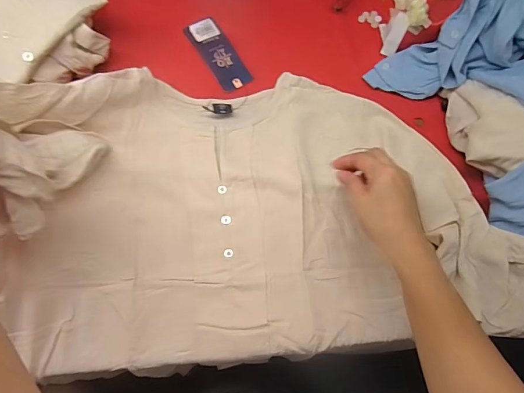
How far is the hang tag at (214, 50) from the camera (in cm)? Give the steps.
Opposite edges: (196, 21), (242, 87)
Actual size ≈ 11.4 cm
Size in pixels = √((242 − 196)² + (87 − 21)²) = 80 px
Focal length ≈ 370 px
Depth = focal length × actual size / size in pixels = 370 × 11.4 / 80 = 52.7 cm
